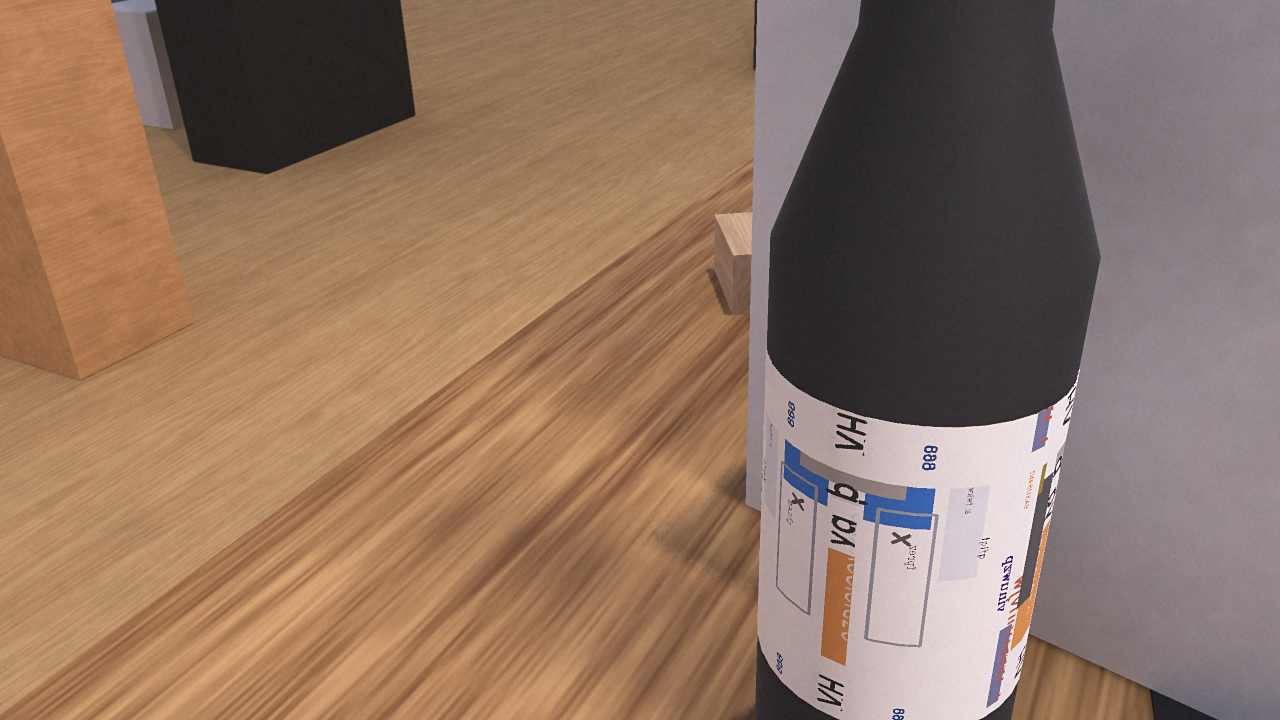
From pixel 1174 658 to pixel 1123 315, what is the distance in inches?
3.71

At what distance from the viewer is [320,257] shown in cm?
214.7

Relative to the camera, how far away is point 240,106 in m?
2.58

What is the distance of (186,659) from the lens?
0.980ft

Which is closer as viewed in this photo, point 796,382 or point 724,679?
point 796,382

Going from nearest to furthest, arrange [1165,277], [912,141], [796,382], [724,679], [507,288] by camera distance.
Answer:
[912,141] < [796,382] < [1165,277] < [724,679] < [507,288]

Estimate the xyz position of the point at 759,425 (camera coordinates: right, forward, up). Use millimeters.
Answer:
(38, 336, -21)

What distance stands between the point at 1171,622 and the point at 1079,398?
6.3cm

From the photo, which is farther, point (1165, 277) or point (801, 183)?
point (1165, 277)

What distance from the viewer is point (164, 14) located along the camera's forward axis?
256.6 cm

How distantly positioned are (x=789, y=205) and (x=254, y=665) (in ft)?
0.68

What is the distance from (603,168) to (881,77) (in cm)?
247.9

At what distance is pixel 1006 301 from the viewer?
0.17 metres

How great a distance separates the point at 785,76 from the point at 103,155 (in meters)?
1.66

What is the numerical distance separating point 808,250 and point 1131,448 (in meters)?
0.12

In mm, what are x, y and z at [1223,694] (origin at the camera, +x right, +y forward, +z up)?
(147, 264, -84)

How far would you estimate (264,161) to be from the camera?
2626 mm

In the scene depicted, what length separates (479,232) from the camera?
224.6 cm

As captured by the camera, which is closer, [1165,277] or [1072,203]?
[1072,203]

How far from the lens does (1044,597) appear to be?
0.946ft

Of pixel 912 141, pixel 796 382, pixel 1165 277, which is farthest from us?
pixel 1165 277

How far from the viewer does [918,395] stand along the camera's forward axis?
7.09 inches

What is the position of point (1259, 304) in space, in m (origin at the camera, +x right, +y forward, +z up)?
(0.132, 0.223, 0.012)
